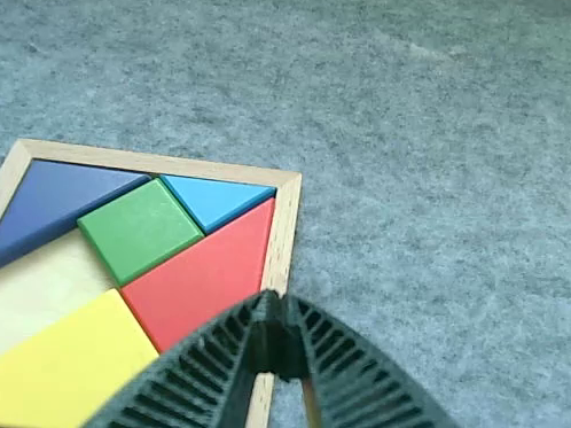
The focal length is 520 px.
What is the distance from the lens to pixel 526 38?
284mm

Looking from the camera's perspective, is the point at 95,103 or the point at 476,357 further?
the point at 95,103

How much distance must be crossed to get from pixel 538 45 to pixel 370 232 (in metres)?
0.16

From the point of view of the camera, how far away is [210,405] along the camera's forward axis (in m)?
0.09

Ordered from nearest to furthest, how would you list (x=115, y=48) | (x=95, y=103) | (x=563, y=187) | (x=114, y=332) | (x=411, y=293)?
(x=114, y=332)
(x=411, y=293)
(x=563, y=187)
(x=95, y=103)
(x=115, y=48)

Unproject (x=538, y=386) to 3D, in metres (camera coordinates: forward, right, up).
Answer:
(0.177, 0.088, -0.060)

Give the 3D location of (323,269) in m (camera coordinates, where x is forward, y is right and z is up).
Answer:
(0.200, 0.015, -0.021)

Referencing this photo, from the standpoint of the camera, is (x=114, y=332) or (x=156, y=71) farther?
(x=156, y=71)

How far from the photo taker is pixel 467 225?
213 mm

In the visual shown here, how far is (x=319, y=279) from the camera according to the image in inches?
7.80

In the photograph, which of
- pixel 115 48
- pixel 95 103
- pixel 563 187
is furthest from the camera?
pixel 115 48

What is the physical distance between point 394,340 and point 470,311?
3.2cm

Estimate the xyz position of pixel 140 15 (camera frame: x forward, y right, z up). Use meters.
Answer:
(0.284, -0.078, 0.107)

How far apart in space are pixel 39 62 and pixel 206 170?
11.4cm

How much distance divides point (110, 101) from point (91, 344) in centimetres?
12.3

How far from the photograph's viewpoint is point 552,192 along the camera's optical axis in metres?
0.22

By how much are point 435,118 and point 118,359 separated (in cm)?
17.4

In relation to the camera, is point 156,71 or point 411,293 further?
point 156,71

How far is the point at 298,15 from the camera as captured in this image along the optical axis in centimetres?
28.9

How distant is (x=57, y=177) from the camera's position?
21.1 cm

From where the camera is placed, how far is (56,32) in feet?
0.90

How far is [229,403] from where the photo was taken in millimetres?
89

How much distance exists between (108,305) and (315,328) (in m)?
0.10
